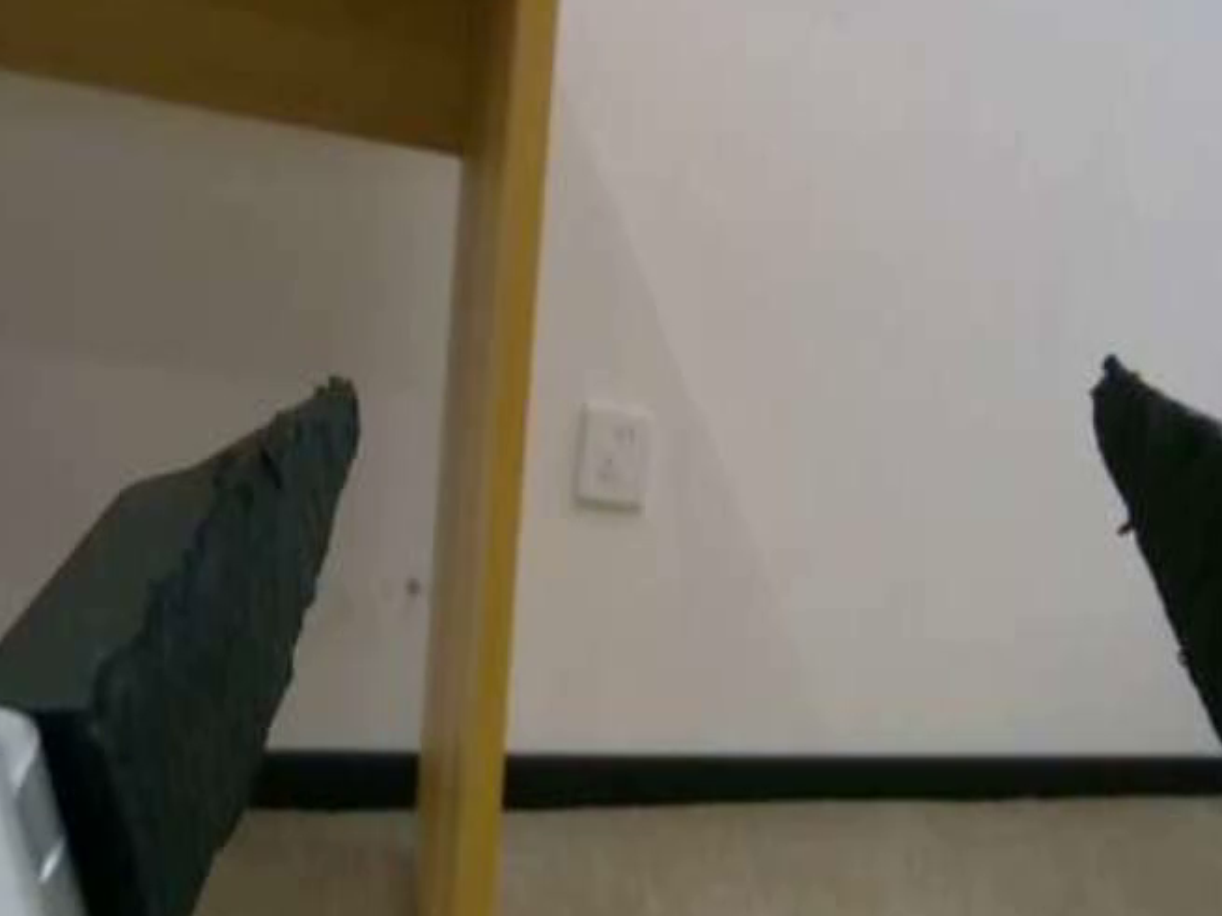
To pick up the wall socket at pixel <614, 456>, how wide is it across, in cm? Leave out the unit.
9.1

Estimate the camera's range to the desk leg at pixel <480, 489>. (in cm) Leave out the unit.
62.0

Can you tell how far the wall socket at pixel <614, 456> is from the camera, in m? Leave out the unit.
1.110

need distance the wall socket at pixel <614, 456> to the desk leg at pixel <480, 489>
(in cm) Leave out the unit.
49.4

